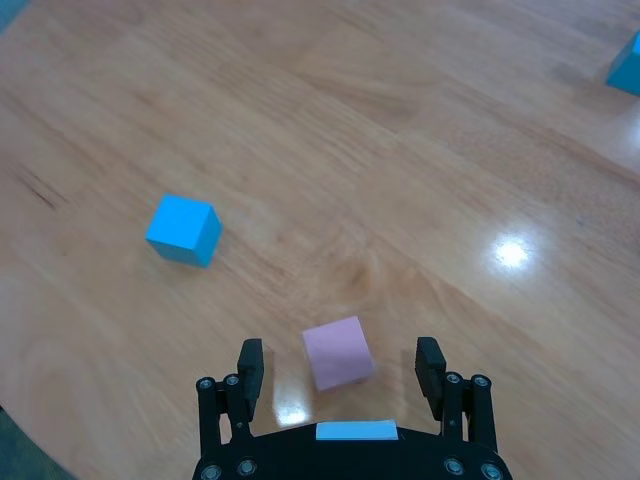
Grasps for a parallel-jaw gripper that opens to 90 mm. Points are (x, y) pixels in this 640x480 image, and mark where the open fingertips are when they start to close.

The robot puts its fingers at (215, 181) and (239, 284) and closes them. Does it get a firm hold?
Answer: No

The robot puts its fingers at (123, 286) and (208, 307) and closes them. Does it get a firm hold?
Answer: No

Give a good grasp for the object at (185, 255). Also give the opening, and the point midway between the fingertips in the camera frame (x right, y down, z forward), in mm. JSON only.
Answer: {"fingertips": [[182, 188], [196, 294]], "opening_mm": 75, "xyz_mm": [-78, -4, 244]}

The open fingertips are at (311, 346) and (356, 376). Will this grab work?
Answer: No

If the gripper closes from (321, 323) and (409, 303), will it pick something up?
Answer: No

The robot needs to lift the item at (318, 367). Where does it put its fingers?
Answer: [[290, 372], [380, 344]]

